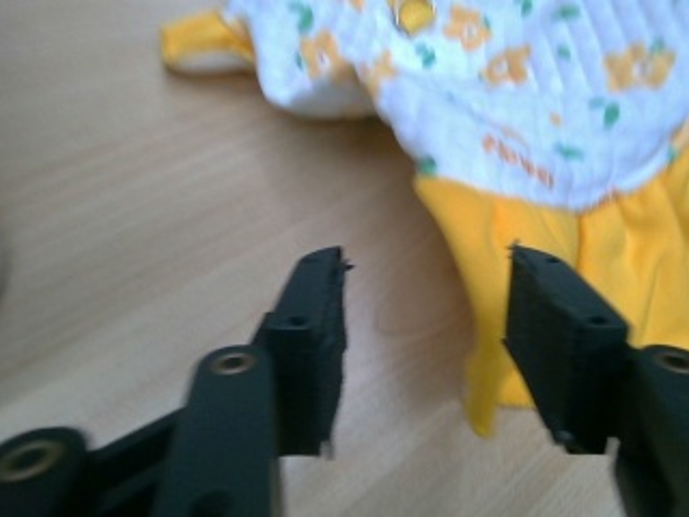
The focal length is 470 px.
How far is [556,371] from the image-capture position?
0.250 ft

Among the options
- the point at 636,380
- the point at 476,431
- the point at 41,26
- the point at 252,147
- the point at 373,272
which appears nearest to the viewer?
the point at 636,380

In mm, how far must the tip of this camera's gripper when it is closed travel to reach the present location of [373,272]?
68

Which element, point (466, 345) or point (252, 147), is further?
point (252, 147)

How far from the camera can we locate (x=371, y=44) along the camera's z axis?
20.3cm

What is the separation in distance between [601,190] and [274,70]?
0.148m

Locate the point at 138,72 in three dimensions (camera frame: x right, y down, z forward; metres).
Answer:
(-0.097, -0.089, 0.230)

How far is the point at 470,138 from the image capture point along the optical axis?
0.166 m

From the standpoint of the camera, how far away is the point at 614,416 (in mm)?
72

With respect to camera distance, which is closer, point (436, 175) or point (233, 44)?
point (436, 175)

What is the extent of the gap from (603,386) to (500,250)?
2.49 inches

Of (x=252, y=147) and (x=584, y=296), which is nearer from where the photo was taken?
(x=584, y=296)

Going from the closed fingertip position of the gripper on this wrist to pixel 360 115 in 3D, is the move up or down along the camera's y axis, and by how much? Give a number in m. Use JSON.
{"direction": "up", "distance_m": 0.074}

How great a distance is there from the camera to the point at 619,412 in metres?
0.070

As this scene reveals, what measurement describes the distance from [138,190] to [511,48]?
0.564 ft

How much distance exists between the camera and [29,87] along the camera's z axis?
0.219 m

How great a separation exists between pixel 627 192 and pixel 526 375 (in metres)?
0.130

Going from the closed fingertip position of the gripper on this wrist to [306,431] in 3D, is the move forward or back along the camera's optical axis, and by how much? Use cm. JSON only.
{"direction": "back", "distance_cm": 3.4}

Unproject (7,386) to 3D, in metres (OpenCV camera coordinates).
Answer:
(-0.104, 0.040, 0.151)

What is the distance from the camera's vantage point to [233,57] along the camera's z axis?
230 millimetres

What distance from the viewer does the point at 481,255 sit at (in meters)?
0.124

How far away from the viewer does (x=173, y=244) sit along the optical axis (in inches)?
7.15

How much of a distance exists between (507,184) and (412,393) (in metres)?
0.080

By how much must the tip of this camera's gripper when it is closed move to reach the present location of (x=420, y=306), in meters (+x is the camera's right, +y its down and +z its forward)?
(0.011, 0.011, 0.062)

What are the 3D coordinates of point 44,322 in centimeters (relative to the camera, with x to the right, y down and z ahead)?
(-10.0, 2.1, 16.3)

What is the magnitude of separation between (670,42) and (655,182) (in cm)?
6.6

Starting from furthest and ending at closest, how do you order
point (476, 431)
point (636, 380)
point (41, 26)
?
point (41, 26)
point (476, 431)
point (636, 380)
